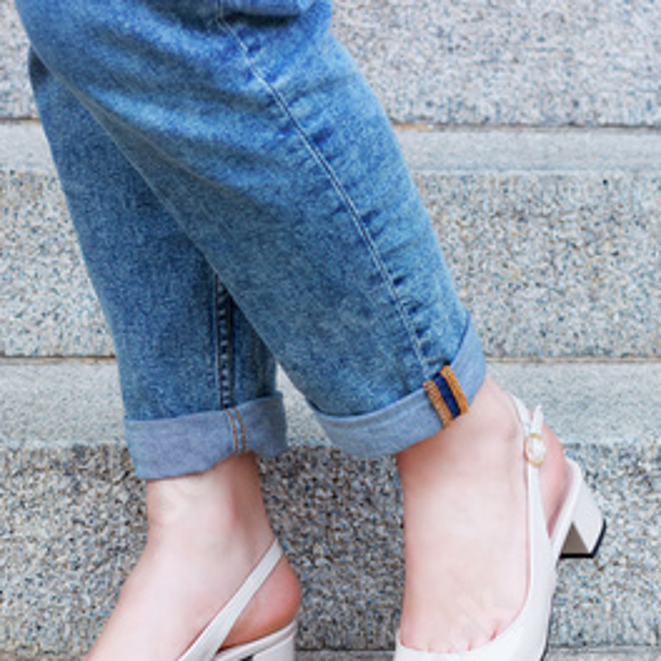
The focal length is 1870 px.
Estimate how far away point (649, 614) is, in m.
1.590
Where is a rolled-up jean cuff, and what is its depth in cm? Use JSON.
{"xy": [409, 409], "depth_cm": 126.5}
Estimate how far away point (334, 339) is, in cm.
124.0
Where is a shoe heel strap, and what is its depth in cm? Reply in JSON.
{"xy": [239, 602], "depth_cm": 141.4}
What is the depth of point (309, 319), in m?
1.238
